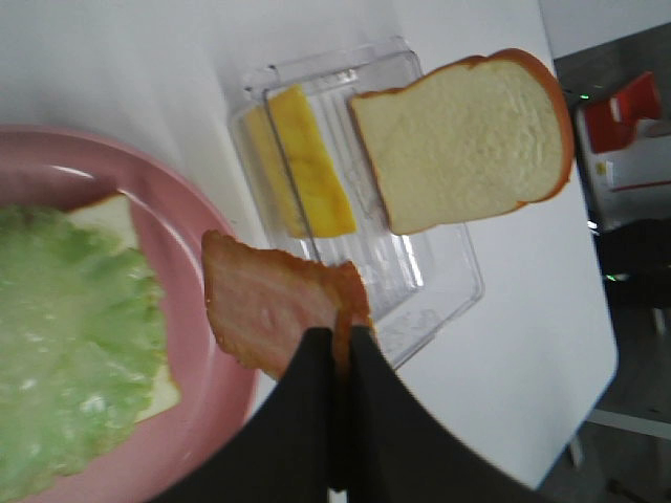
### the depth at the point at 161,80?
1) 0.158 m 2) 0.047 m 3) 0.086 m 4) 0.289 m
4

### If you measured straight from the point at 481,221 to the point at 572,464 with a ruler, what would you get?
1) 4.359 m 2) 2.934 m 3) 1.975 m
3

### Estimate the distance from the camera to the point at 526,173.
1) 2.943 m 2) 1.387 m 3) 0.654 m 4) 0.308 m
4

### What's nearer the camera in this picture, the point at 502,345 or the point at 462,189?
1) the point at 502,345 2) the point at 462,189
2

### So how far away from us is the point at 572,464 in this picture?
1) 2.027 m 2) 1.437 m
1

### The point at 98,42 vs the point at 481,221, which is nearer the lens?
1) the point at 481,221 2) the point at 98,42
2

